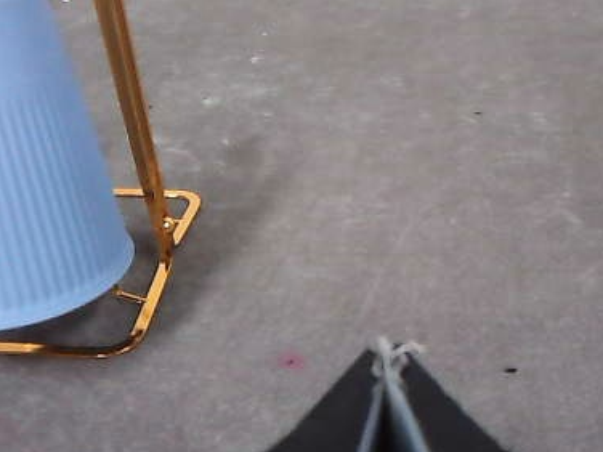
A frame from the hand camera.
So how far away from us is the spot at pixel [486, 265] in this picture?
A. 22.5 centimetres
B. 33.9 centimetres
B.
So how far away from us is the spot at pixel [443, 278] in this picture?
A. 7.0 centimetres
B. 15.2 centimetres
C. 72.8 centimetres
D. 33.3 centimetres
D.
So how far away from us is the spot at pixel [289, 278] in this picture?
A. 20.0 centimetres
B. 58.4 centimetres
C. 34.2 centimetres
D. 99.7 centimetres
C.
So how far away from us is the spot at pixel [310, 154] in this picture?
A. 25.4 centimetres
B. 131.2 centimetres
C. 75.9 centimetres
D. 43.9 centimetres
D.
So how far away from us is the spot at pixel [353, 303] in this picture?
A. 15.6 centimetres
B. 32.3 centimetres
B.
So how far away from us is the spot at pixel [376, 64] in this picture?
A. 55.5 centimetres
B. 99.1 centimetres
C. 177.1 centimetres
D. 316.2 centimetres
A.
